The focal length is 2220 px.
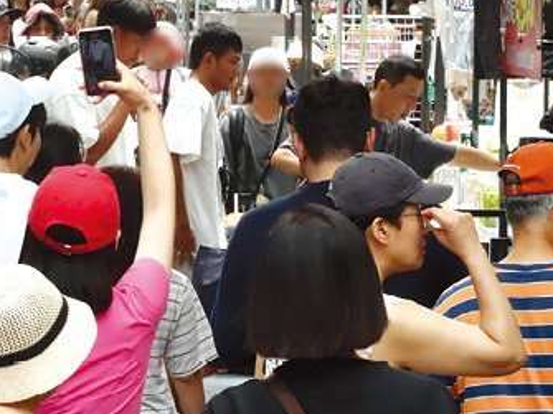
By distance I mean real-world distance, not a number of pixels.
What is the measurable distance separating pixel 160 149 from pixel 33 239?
554 mm

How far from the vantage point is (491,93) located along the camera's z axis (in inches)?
716

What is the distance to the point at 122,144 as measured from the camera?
35.8ft

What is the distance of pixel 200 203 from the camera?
9.76 meters

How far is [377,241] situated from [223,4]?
83.5 feet

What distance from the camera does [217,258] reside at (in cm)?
974

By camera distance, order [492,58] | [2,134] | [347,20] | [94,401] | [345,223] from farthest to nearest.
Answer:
[347,20]
[492,58]
[2,134]
[94,401]
[345,223]

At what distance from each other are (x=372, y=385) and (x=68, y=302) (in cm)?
71

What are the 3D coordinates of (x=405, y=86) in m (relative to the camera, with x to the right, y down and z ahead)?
(0.59, -0.55, 10.18)

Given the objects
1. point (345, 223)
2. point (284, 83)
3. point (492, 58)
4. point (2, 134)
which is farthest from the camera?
point (284, 83)

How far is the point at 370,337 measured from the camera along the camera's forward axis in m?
4.36

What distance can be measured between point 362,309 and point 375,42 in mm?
12763

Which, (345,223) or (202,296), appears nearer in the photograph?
(345,223)

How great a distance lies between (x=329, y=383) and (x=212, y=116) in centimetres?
553

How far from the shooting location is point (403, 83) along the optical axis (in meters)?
10.2

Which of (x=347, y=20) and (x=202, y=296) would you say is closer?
(x=202, y=296)

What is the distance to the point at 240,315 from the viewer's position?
272 inches

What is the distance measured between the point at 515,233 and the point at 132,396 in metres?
1.36

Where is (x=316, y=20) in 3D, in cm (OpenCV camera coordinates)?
(37, -174, 2085)

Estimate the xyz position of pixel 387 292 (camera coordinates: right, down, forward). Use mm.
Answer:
(353, 274, 7126)

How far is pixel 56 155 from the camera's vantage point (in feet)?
28.0

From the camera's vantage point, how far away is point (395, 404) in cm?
431

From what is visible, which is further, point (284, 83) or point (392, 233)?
point (284, 83)
